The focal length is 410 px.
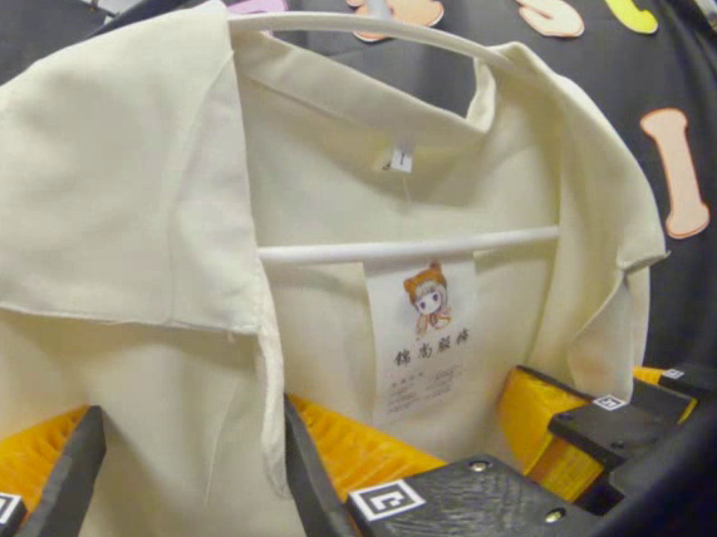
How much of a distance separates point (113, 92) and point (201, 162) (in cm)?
3.9

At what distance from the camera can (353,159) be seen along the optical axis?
0.161 meters

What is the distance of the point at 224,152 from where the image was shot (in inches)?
3.69

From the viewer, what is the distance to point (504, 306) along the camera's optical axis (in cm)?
18.9

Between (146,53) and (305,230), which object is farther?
(305,230)

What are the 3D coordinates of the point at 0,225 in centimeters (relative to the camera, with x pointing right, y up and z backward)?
(-9.0, 1.0, -7.2)

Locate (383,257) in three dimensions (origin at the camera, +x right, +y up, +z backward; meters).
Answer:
(0.009, 0.004, -0.149)

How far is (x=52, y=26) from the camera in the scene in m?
0.734

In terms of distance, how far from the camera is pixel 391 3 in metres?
0.800

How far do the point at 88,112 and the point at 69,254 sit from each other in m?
0.048

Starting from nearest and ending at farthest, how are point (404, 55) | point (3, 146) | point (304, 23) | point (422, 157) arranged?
point (3, 146) < point (304, 23) < point (422, 157) < point (404, 55)

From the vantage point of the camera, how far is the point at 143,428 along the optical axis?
107 millimetres

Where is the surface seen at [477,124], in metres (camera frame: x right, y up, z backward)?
(0.059, 0.067, -0.167)

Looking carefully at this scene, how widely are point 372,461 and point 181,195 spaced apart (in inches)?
3.67

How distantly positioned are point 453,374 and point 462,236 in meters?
0.069

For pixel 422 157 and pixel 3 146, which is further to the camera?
pixel 422 157

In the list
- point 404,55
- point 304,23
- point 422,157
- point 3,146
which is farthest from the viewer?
point 404,55

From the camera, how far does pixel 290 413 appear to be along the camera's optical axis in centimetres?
11.8

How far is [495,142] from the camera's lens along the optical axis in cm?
17.7

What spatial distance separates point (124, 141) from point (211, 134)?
0.082 ft

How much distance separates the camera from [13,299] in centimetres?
7.4

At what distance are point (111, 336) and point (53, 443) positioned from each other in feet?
0.140

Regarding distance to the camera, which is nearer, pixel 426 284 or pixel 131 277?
pixel 131 277
